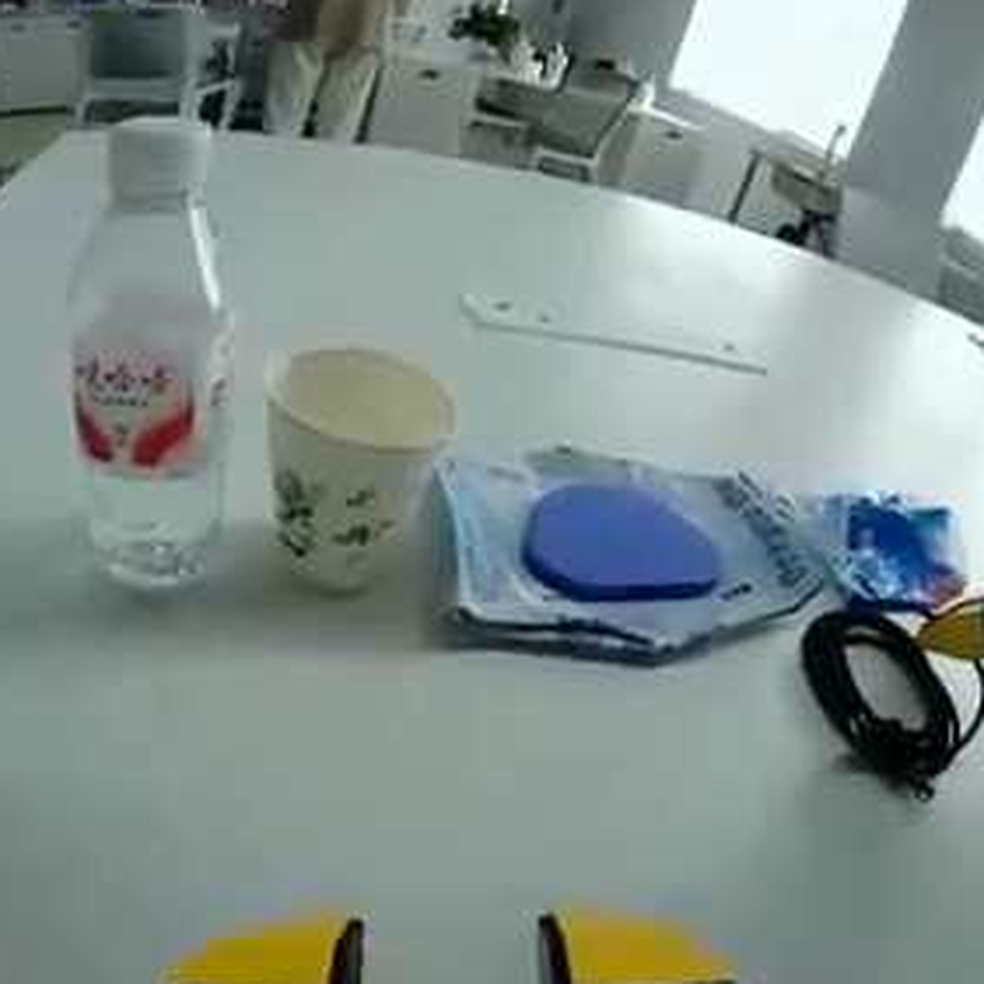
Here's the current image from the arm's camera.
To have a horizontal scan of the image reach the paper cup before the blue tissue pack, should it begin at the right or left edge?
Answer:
left
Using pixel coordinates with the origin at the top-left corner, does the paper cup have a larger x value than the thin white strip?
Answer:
no
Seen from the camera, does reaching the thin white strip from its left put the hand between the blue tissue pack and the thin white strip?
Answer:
no
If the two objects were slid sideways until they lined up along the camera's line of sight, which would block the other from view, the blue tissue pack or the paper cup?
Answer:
the paper cup
